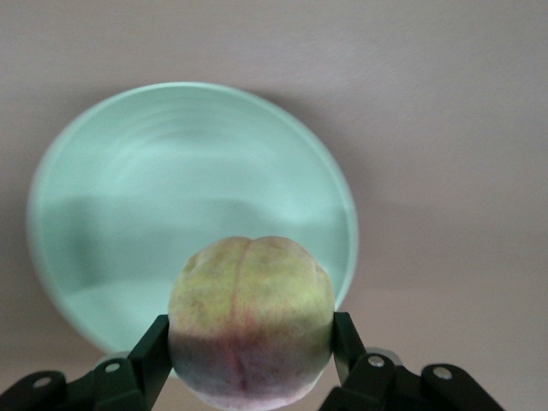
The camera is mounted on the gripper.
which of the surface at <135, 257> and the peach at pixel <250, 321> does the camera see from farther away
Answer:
Looks like the surface at <135, 257>.
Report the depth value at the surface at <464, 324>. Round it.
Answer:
It's 29 centimeters away.
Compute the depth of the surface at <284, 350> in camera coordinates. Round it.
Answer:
The surface at <284, 350> sits about 13 centimeters away.
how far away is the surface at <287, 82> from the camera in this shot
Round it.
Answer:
Close to 23 centimeters.
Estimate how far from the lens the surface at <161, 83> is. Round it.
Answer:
Around 21 centimeters.
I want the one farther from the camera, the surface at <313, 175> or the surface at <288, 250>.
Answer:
I think the surface at <313, 175>.
